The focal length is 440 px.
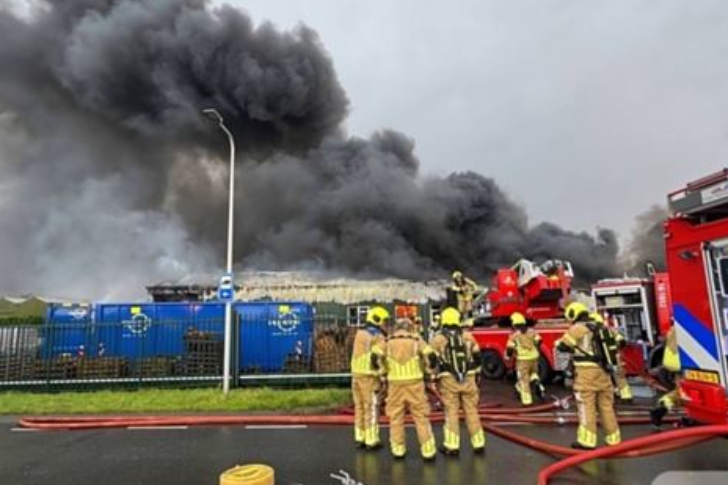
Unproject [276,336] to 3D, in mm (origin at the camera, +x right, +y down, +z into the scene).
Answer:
(-2295, 2521, 11296)

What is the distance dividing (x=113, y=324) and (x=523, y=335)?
361 inches

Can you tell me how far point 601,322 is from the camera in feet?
17.8

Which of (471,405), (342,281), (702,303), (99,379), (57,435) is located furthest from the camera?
(342,281)

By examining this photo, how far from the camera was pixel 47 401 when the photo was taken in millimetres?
8327

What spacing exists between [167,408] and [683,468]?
7.57 m

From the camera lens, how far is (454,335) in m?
5.23

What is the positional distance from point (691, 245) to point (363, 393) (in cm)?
374

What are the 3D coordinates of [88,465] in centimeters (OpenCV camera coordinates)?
(-317, 258, 475)

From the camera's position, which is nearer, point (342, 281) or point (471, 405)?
point (471, 405)

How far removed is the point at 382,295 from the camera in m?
31.6

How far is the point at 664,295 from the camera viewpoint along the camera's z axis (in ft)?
30.5

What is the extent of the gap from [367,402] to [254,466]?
1869 millimetres

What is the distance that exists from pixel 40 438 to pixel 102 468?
222cm

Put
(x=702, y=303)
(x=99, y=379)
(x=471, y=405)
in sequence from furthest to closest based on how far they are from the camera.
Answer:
1. (x=99, y=379)
2. (x=471, y=405)
3. (x=702, y=303)

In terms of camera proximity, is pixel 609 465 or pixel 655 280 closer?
pixel 609 465

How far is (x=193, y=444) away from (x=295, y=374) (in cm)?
418

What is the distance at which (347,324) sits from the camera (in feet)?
33.9

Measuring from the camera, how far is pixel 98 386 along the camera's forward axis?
31.0ft

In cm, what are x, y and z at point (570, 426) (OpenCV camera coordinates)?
(299, 271, 637)

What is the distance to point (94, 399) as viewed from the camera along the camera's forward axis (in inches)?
333

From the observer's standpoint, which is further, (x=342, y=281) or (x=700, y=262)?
(x=342, y=281)

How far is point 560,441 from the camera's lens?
5.55m
